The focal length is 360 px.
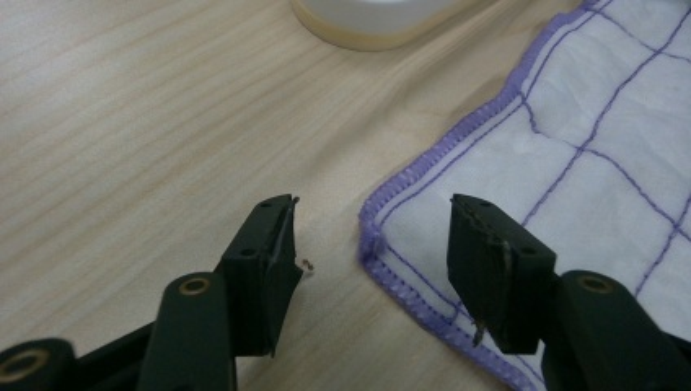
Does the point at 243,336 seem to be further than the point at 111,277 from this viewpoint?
No

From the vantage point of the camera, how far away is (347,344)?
0.358 feet

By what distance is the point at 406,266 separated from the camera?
0.395 ft

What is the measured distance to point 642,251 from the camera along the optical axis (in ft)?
0.431

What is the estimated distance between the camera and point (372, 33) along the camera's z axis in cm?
14.8

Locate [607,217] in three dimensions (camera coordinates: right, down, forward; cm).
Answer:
(10.1, 0.8, 13.6)

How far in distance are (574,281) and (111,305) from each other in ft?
0.403

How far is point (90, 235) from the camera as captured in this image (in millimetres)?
115

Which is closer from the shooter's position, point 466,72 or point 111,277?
point 111,277

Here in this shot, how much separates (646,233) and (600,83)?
0.073 m

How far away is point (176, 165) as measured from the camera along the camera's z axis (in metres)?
0.128

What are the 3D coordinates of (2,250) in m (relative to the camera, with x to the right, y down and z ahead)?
(-0.108, 0.017, 0.111)

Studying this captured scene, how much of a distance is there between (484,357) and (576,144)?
0.098 metres

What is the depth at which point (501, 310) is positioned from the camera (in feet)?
0.241

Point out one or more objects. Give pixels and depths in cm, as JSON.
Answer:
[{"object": "cloth", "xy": [587, 153], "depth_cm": 14.7}, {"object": "rack", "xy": [367, 17], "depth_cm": 14.0}]

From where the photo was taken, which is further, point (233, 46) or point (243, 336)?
point (233, 46)

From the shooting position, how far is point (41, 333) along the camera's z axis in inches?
4.04

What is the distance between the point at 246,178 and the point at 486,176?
3.59 inches
